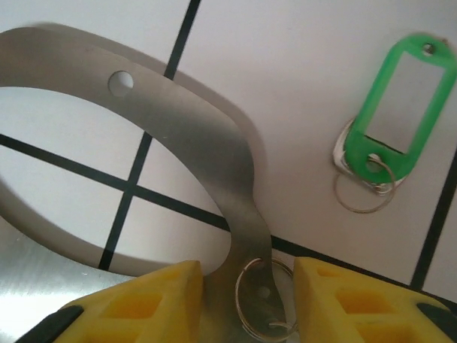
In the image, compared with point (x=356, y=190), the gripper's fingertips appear lower.
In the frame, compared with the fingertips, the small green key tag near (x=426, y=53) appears higher.
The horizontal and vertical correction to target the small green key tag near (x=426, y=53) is 5.7 centimeters to the right and 6.3 centimeters up.
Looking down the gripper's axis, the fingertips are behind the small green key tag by 3.1 centimeters.
